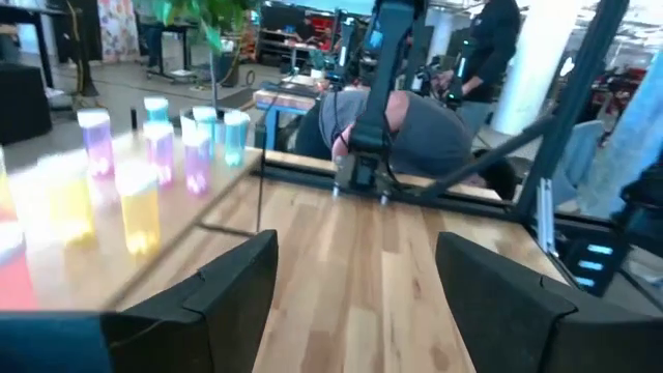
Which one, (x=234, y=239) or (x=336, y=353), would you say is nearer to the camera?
(x=336, y=353)

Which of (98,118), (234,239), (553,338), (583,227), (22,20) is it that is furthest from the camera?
(22,20)

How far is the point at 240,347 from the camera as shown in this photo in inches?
2.90

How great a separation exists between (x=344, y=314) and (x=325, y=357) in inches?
2.77

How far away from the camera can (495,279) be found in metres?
0.076

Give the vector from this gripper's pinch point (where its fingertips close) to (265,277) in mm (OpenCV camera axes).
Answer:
(-28, 4, -20)

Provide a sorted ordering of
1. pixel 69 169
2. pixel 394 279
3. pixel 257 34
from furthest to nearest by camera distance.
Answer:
pixel 257 34
pixel 394 279
pixel 69 169

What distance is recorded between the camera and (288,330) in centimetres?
38.8

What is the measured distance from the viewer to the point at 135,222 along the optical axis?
24.7 cm

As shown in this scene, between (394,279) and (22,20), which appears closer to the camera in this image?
(394,279)

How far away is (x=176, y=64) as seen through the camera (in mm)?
5590

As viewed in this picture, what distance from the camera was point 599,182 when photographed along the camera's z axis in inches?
118.05

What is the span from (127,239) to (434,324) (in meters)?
0.362

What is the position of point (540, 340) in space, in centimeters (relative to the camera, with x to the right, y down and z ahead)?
(3.9, 2.9, 6.3)

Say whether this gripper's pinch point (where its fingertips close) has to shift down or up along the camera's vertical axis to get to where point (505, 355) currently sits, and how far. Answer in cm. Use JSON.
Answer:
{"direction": "down", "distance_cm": 1.8}

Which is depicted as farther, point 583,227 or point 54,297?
point 583,227

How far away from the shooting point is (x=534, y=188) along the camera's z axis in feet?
2.303

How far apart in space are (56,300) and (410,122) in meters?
0.662

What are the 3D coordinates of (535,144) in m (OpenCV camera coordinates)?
(0.443, -0.098, 0.732)

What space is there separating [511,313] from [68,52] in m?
5.412

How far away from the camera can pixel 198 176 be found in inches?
13.39

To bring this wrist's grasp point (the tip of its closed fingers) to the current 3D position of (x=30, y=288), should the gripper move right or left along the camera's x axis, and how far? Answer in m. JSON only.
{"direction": "left", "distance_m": 0.162}

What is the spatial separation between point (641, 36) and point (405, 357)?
6.090 metres

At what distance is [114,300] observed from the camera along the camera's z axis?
8.26 inches

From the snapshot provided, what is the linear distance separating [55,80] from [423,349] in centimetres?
522.0

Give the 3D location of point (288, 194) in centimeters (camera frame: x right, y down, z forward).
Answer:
(-9.5, 1.0, 70.6)

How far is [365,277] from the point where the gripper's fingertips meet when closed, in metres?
0.405
